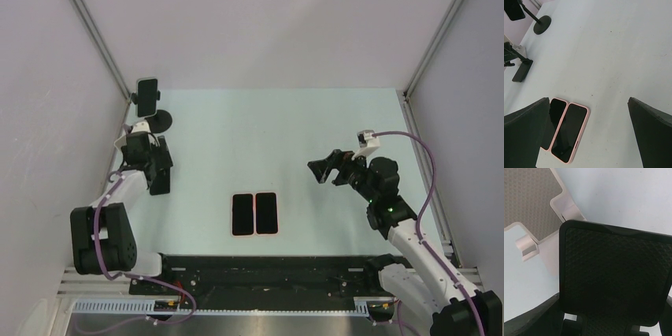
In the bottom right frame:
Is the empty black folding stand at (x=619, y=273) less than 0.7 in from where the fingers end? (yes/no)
No
